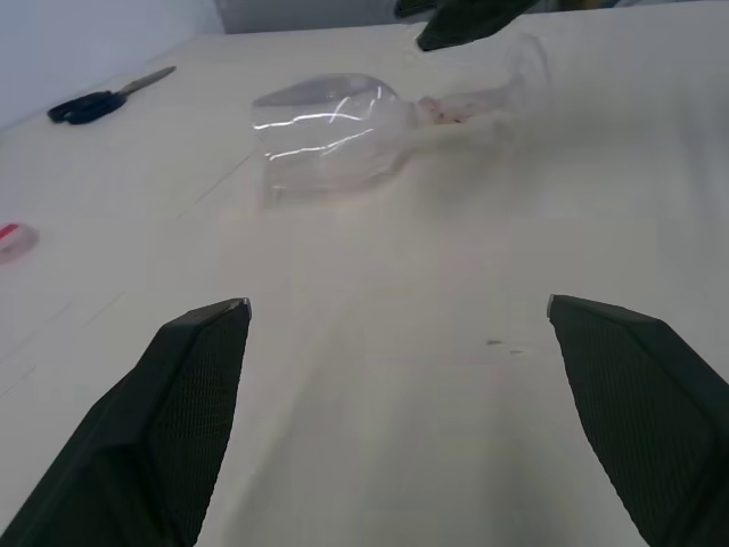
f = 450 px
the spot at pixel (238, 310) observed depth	3.7 inches.
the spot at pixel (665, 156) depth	10.1 inches.
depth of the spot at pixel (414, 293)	8.3 inches.
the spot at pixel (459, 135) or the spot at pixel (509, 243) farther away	The spot at pixel (459, 135).
